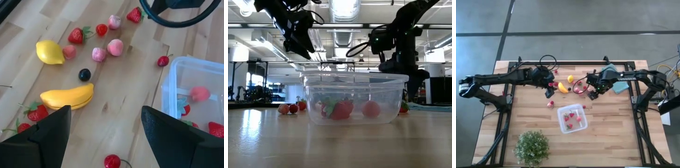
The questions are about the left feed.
Figure out whether the dark berry near (84, 74) lies left or right of the hand.
(a) right (b) left
(b)
Find: distance between gripper tips and the banana near (67, 97).
(a) 8.3 centimetres (b) 15.4 centimetres
(b)
Do we move right or left to line up with the lemon near (50, 52)?
(a) right (b) left
(b)
Tell me whether the hand should shift up or down, as the wrist camera sees it, to point at the lemon near (50, 52).
(a) down (b) up
(b)
